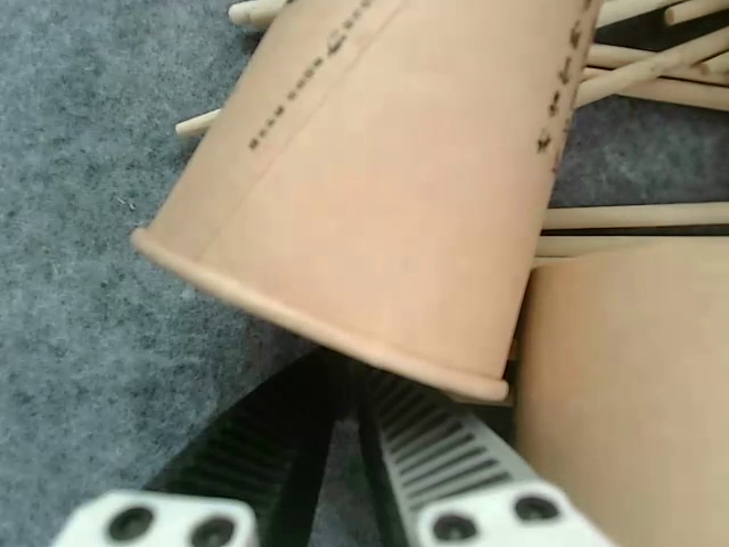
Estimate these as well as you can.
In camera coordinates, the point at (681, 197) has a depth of 5 inches.
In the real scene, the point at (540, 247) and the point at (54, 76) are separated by 6 inches, point to point.
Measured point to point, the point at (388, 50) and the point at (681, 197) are 4 inches apart.
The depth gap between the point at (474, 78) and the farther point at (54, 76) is 3 inches.
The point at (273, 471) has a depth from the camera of 3 inches.
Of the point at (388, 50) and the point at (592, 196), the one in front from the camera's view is the point at (388, 50).
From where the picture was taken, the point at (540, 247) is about 5 inches away.
